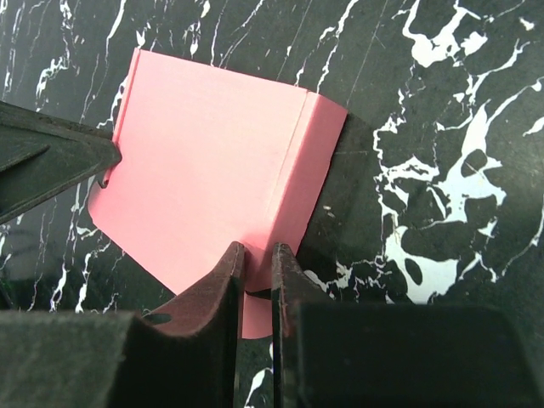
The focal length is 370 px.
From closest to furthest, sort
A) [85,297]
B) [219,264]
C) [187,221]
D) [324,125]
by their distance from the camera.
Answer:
[219,264] < [324,125] < [187,221] < [85,297]

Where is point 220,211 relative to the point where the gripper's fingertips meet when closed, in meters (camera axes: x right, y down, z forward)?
(-0.017, -0.016, 0.009)

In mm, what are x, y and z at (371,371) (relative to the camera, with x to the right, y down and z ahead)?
(8, 14, 30)

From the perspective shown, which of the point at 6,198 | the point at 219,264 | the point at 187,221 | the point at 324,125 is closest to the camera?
the point at 219,264

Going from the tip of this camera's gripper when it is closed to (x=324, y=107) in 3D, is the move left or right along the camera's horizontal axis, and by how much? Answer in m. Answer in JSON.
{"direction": "right", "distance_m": 0.024}

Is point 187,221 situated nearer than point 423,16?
No

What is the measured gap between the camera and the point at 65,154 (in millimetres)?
198

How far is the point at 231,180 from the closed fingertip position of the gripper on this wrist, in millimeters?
32

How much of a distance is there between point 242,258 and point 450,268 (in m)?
0.072

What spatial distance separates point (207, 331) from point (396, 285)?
0.095m

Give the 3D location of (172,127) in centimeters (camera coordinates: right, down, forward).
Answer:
(-4.9, -3.8, 18.1)

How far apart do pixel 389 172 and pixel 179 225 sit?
9.7 cm

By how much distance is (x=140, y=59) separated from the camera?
20.2 cm

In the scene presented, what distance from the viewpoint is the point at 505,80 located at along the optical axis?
0.389ft

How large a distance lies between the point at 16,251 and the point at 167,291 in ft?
0.769

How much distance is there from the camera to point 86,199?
0.280 m

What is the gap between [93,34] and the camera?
0.285 m

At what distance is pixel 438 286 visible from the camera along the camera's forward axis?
0.128m

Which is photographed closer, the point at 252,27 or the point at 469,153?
the point at 469,153

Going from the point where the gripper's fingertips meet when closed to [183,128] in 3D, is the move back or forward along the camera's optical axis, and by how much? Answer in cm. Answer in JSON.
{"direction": "forward", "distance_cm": 2.7}

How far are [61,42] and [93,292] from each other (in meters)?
0.215

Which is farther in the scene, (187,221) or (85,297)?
(85,297)

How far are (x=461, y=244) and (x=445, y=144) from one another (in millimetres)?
35

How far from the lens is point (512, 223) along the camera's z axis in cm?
11.5

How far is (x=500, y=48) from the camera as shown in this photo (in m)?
0.120

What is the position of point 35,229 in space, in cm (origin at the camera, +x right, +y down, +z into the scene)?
(-21.3, 2.3, 33.3)

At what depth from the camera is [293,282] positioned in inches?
3.83
